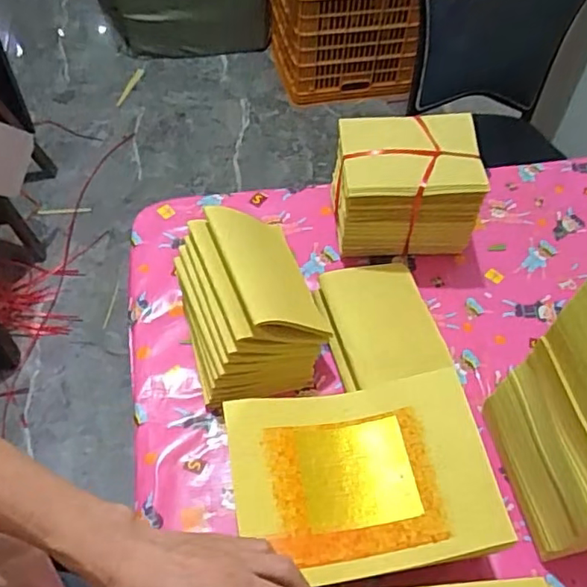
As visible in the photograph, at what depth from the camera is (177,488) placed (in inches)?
22.89

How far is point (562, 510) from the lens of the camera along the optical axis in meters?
0.511

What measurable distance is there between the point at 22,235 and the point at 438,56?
1193 millimetres

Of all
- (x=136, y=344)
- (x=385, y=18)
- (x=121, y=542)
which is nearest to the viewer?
(x=121, y=542)

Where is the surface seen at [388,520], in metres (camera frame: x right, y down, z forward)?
(0.081, 0.194, 0.492)

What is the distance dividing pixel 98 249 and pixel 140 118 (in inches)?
20.00

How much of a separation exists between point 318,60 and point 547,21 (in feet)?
2.557

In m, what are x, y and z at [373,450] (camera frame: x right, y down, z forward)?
(0.073, 0.143, 0.526)

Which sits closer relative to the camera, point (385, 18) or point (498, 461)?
point (498, 461)

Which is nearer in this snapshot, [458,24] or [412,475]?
[412,475]

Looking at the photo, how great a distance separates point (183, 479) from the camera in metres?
0.586

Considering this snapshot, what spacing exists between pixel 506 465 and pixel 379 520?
176mm

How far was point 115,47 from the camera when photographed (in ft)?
7.164

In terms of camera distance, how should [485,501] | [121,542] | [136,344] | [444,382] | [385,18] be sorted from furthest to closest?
[385,18] > [136,344] > [444,382] > [485,501] > [121,542]

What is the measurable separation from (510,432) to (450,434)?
0.337 feet

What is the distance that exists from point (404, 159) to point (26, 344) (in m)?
1.218

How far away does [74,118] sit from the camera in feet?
6.387

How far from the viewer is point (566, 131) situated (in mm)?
1401

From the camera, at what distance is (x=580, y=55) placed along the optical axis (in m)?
1.305

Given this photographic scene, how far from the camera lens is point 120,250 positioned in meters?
1.644

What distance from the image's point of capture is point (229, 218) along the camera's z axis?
61.9 centimetres

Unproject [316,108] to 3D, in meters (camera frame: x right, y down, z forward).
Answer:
(0.078, -0.618, 1.962)
